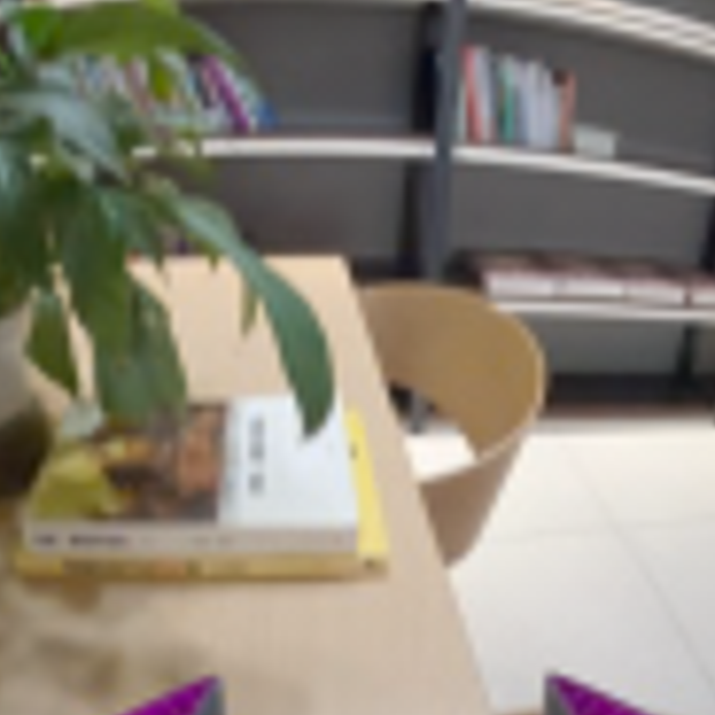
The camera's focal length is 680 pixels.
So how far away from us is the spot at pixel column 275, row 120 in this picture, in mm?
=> About 1819 millimeters.
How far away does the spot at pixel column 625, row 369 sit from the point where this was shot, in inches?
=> About 91.5 inches.
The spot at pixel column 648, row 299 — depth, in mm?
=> About 1840 millimeters.
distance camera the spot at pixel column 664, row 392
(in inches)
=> About 87.4 inches.
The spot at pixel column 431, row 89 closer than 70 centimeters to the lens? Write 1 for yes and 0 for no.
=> 0
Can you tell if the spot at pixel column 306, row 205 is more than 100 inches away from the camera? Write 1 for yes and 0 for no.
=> 0
